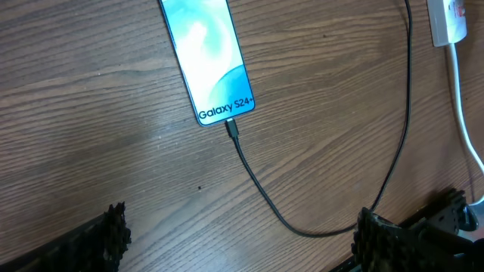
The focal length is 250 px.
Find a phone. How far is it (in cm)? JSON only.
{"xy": [197, 18], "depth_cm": 27.2}
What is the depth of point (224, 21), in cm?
28.3
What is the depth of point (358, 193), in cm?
39.6
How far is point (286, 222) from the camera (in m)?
0.345
